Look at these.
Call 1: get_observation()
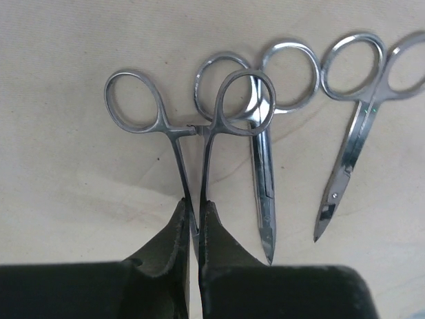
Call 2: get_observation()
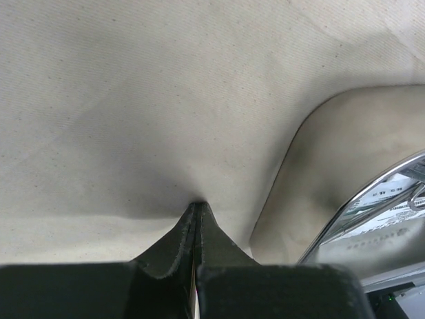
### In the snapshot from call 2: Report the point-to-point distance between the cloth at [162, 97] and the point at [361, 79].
About 8.2 centimetres

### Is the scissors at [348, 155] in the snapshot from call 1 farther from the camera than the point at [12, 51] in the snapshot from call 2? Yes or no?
Yes

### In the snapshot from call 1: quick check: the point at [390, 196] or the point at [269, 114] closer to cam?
The point at [269, 114]

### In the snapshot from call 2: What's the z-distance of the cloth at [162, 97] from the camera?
About 9.1 centimetres

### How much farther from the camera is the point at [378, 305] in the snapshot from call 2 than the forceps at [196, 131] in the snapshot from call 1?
43.0 centimetres

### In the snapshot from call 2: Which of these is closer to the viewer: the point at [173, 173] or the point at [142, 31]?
The point at [142, 31]

